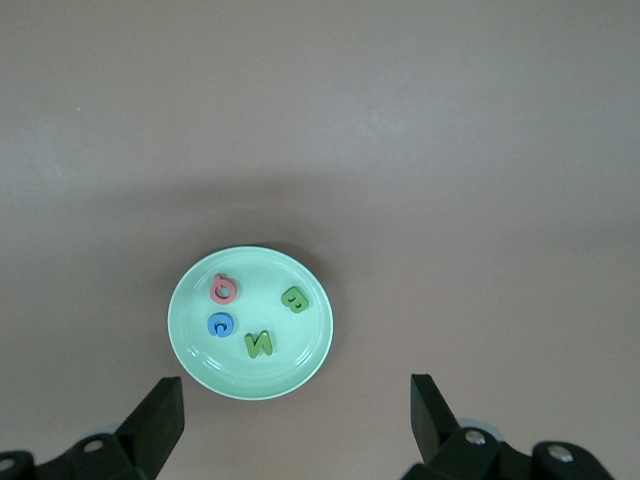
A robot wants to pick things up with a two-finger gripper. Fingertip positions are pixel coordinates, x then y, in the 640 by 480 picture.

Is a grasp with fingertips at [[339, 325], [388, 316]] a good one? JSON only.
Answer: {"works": false, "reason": "misses"}

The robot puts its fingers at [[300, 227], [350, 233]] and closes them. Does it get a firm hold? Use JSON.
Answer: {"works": false, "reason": "misses"}

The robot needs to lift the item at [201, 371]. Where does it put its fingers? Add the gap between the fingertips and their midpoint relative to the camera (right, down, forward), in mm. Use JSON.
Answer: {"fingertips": [[217, 240], [235, 309]], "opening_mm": 90, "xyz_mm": [-116, 42, 472]}

